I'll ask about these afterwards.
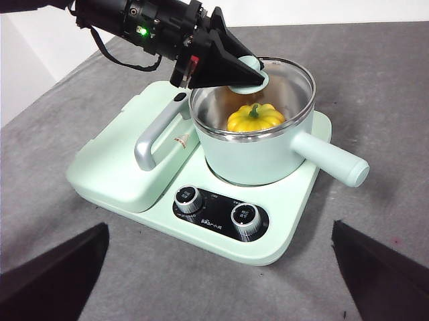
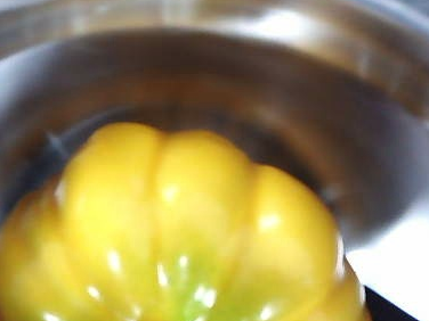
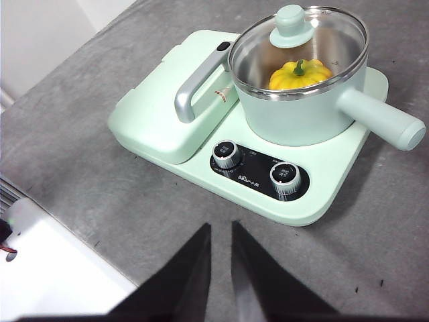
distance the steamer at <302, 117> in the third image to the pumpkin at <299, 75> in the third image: 0.07 metres
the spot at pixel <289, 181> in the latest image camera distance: 0.33 metres
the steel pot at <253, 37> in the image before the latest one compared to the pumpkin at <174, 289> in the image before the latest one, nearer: The pumpkin
